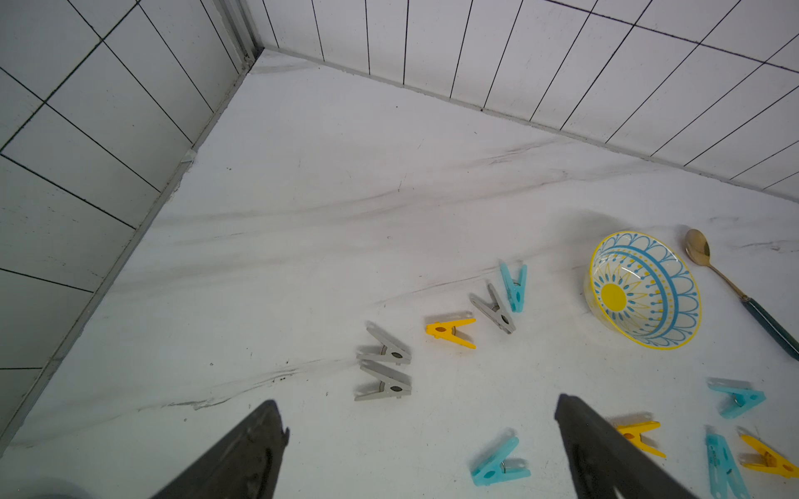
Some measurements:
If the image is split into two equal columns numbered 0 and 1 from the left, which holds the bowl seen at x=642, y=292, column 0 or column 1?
column 1
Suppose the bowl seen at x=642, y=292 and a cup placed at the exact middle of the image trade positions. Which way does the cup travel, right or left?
right
